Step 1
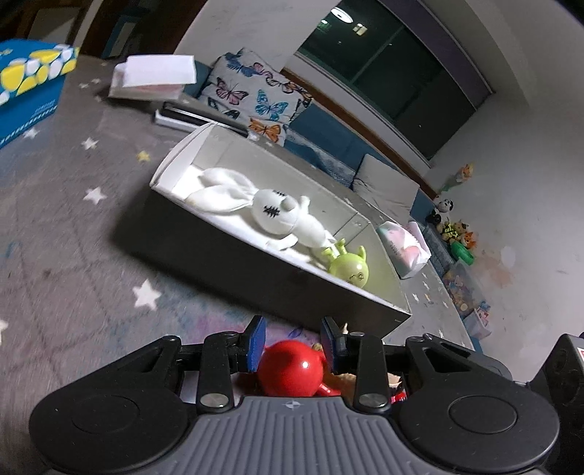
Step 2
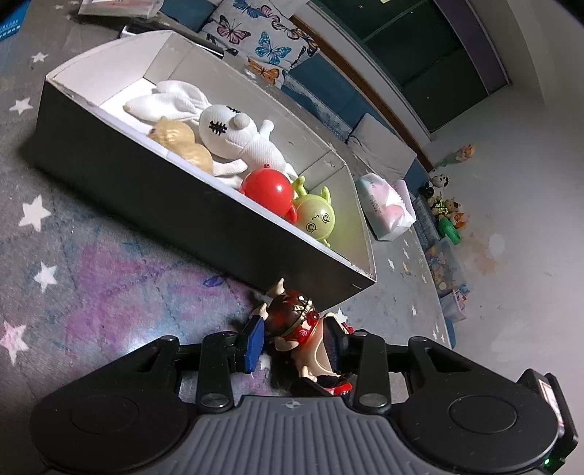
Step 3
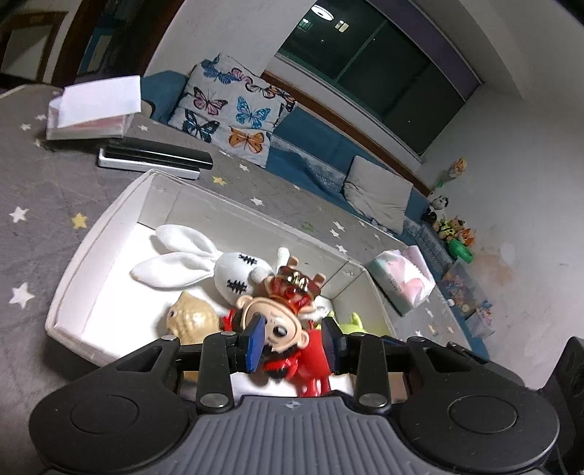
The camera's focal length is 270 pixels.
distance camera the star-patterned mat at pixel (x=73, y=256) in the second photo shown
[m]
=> 0.128
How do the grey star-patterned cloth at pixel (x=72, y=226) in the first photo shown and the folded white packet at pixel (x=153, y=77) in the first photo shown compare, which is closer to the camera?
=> grey star-patterned cloth
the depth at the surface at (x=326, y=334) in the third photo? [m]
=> 0.135
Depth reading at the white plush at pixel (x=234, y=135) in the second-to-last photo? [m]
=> 0.237
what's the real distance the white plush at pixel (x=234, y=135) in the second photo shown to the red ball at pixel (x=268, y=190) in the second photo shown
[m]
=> 0.070
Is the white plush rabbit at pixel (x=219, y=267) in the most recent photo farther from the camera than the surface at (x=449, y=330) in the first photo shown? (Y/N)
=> N
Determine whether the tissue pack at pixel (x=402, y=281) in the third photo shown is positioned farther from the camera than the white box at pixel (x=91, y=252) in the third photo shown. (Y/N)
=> Y
